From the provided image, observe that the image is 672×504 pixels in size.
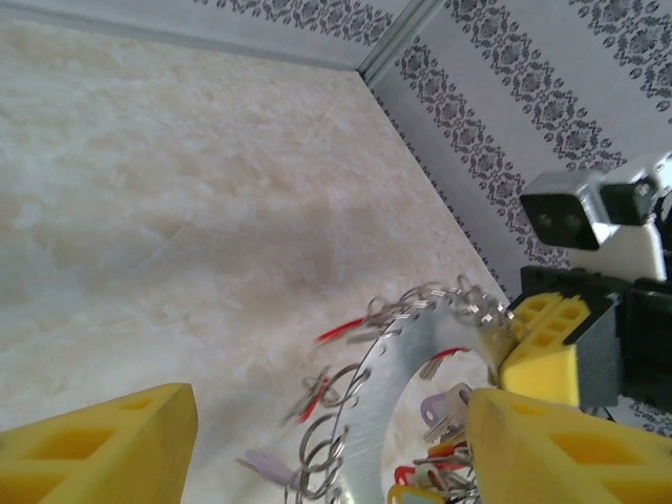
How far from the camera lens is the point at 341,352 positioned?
16.74 inches

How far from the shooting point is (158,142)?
42.1 cm

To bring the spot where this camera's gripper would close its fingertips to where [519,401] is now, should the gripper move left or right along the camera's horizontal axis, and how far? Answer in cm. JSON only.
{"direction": "right", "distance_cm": 3.7}

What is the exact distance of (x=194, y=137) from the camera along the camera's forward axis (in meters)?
0.46

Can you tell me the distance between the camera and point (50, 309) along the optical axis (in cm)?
29.0

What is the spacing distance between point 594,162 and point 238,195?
54.5cm

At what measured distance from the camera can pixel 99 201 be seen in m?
0.35

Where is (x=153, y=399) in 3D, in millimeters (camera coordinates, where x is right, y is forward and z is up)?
(-35, 81, -29)

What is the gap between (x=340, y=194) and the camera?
55.9 centimetres

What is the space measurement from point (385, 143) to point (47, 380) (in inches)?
23.24

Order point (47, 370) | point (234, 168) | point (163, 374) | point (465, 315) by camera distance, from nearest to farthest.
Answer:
point (465, 315)
point (47, 370)
point (163, 374)
point (234, 168)

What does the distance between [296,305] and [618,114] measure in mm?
555

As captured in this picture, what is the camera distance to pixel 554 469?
0.197 ft

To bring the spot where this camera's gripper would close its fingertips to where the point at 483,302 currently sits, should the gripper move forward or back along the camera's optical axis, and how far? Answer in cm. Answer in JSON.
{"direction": "forward", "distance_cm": 10.9}

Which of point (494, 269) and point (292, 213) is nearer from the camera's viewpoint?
point (292, 213)

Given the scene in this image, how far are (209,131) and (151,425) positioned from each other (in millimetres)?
448

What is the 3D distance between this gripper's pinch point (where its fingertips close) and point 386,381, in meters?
0.08

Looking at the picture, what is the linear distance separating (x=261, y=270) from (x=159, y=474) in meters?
0.34

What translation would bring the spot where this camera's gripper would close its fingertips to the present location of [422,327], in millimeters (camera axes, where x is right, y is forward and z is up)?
(39, 84, 4)

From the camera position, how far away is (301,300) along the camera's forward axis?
429 mm

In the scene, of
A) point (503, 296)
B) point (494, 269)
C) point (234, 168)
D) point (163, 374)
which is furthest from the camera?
point (494, 269)

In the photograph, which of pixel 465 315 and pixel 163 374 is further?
pixel 163 374

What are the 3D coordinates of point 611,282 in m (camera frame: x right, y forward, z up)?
(0.159, 0.230, -0.015)

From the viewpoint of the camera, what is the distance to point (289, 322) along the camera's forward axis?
405 mm

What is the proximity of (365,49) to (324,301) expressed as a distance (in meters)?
0.57

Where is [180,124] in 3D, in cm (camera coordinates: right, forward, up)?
(-16.4, 45.2, 14.4)

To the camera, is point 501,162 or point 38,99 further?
point 501,162
